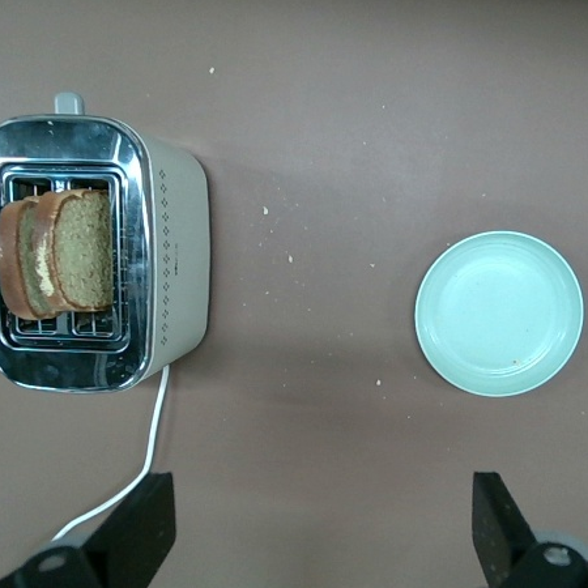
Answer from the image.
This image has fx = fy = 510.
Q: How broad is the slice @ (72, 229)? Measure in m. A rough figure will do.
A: 0.06 meters.
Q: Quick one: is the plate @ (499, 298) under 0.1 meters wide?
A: No.
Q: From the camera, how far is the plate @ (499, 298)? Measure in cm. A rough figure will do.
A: 61 centimeters.
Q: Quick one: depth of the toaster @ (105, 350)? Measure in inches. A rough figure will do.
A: 18 inches.
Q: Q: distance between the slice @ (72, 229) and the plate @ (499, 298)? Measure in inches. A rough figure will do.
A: 18 inches.
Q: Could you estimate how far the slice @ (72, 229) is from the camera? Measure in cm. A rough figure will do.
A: 42 centimeters.
